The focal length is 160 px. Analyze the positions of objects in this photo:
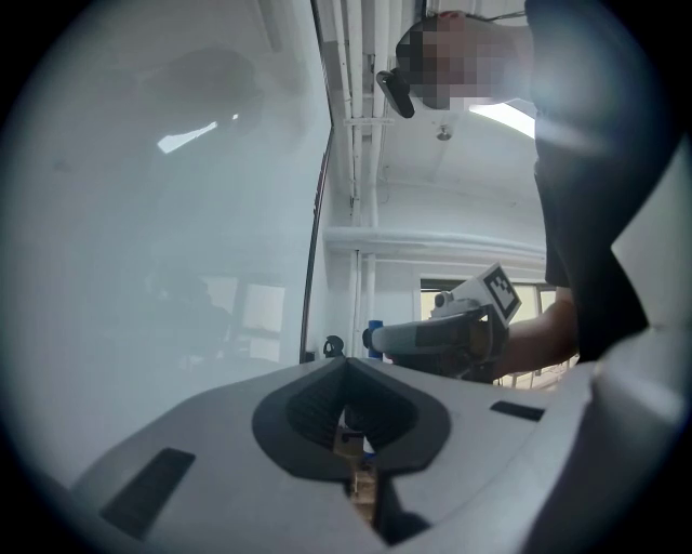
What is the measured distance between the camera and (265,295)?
0.15 metres

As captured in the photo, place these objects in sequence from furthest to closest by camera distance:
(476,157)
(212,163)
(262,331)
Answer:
(476,157)
(262,331)
(212,163)

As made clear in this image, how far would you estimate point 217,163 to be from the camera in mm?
72

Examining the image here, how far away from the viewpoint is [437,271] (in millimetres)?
2100

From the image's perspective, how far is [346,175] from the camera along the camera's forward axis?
2081 millimetres

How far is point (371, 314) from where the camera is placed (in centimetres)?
181.8

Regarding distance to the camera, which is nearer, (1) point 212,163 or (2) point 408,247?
(1) point 212,163

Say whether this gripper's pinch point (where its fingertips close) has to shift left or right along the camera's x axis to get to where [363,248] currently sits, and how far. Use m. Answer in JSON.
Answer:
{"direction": "right", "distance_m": 0.190}

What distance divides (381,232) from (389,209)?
70.7cm

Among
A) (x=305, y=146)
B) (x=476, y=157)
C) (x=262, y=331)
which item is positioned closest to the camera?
(x=262, y=331)

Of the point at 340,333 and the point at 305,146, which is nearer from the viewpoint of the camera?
the point at 305,146

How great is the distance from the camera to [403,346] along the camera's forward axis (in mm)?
150

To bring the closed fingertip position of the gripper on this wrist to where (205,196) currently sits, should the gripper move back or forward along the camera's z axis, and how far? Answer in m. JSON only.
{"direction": "back", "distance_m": 0.040}

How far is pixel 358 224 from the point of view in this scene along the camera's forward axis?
6.493ft

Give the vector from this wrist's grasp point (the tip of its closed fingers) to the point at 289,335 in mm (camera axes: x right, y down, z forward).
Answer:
(-83, 23, 89)

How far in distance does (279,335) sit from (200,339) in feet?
0.35

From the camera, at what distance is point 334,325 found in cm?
192.9

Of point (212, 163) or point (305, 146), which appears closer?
point (212, 163)

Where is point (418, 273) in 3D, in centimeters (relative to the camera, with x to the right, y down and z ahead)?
(97.2, -5.7, 208.4)

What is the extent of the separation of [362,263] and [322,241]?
614mm

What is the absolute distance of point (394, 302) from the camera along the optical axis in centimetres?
198.6

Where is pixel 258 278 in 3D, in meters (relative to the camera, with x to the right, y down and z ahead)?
(-0.079, 0.001, 0.136)

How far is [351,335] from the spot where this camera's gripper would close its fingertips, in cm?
175.1

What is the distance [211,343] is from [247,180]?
0.12m

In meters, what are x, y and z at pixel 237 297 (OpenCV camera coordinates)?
(-0.081, 0.015, 0.107)

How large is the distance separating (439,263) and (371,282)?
107.1 cm

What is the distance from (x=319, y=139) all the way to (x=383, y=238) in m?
1.43
